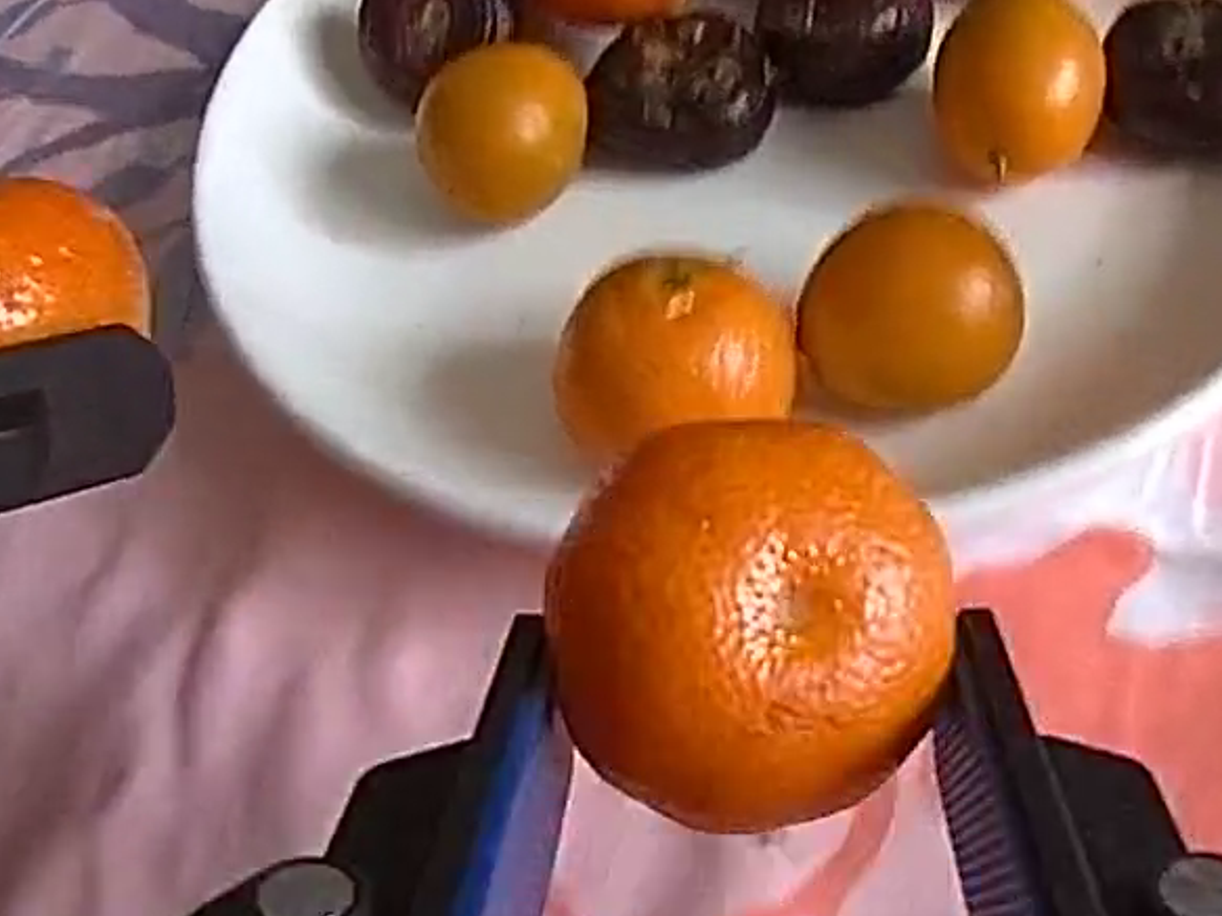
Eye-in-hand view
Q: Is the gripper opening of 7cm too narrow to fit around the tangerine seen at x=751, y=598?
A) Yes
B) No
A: B)
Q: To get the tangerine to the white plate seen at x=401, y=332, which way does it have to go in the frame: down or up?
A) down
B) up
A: B)
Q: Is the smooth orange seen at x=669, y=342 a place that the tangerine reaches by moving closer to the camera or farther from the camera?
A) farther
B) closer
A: A)
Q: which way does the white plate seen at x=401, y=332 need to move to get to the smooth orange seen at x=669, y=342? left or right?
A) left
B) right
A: B)
